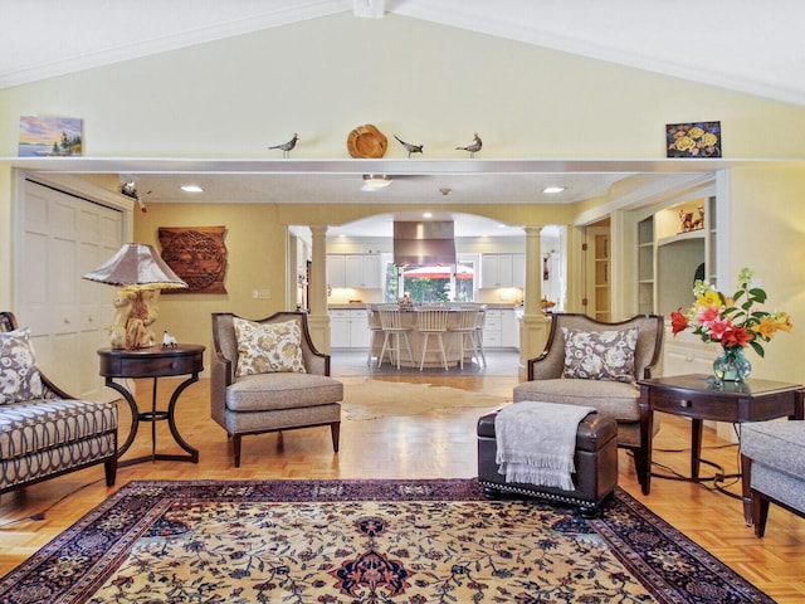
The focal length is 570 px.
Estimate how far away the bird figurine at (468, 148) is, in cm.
376.8
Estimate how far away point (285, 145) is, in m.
3.766
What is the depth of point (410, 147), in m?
3.744
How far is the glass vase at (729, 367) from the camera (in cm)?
287.7
